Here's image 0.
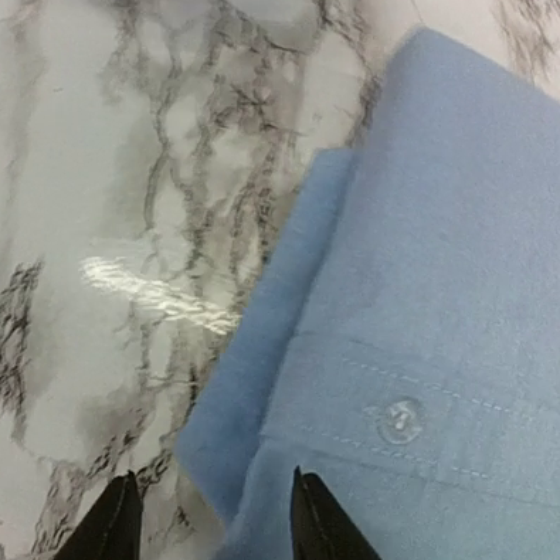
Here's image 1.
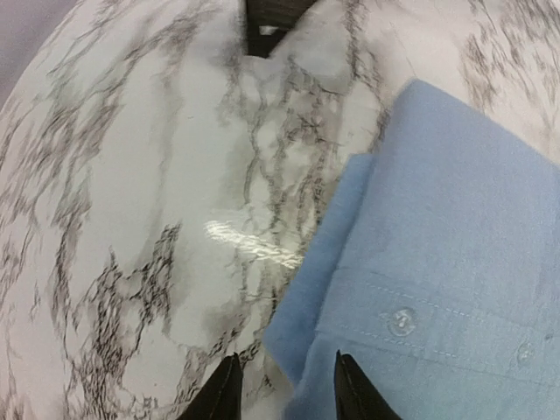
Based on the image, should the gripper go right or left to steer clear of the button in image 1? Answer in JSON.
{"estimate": "left"}

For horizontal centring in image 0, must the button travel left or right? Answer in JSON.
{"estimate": "left"}

